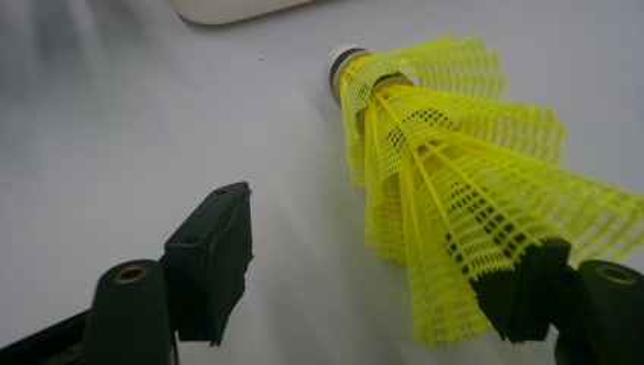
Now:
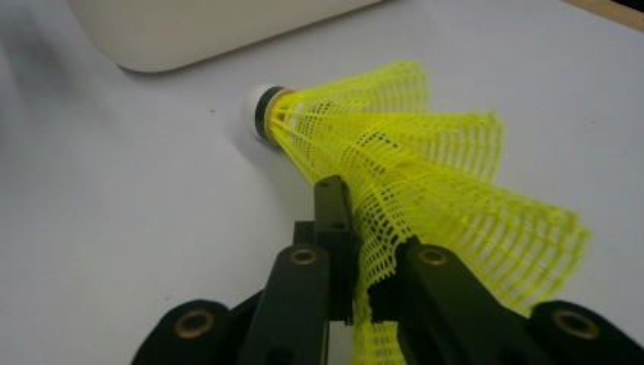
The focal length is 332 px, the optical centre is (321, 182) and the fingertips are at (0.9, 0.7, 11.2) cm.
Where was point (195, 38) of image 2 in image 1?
out of view
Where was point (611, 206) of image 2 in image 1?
out of view
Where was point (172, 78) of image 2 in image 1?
[229, 30]
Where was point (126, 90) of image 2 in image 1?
[187, 39]
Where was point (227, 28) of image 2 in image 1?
out of view
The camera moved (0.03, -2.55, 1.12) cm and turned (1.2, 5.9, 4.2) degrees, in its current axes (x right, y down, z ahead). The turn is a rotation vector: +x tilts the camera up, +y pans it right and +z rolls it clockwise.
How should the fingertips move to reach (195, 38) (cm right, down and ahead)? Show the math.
In image 1: out of view, so can't triangulate
Depth ~ 18.3 cm
Right of the camera = (x - centre x) * depth / focal length = (195 - 321) * 18.3 / 332 = -6.9 cm
Down from the camera = (y - centre y) * depth / focal length = (38 - 182) * 18.3 / 332 = -7.9 cm
From the fingertips = (right, down, depth) - fingertips = (-6.9, -7.9, 18.3) - (0.9, 0.7, 11.2) = (-7.8, -8.6, 7.1) cm
Is that point where the fingertips would close? no
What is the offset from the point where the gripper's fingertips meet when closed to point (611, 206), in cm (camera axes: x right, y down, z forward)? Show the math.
In image 1: out of view, so can't triangulate
Depth ~ 15.0 cm
Right of the camera ~ 13.3 cm
Down from the camera ~ 1.1 cm
From the fingertips = (right, down, depth) - fingertips = (13.3, 1.1, 15.0) - (0.9, 0.7, 11.2) = (12.4, 0.4, 3.8) cm
Is that point where the fingertips would close? no
